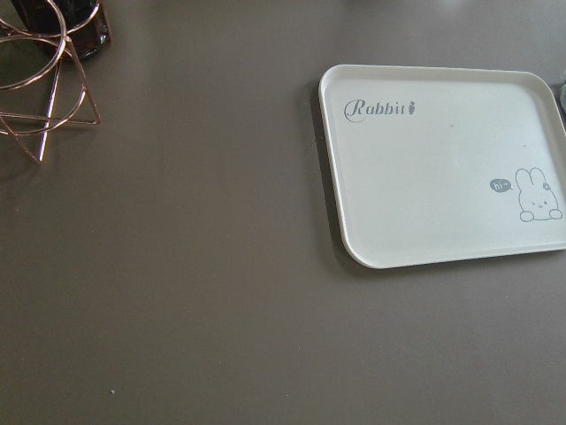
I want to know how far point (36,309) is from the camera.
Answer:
The depth is 32.4 centimeters.
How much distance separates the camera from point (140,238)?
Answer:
35.7 centimeters.
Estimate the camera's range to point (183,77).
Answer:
It's roughly 40.8 centimeters from the lens.
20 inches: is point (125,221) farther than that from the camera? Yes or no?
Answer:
No
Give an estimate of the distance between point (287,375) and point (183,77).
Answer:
Close to 29.8 centimeters.
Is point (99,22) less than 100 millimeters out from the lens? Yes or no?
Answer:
No
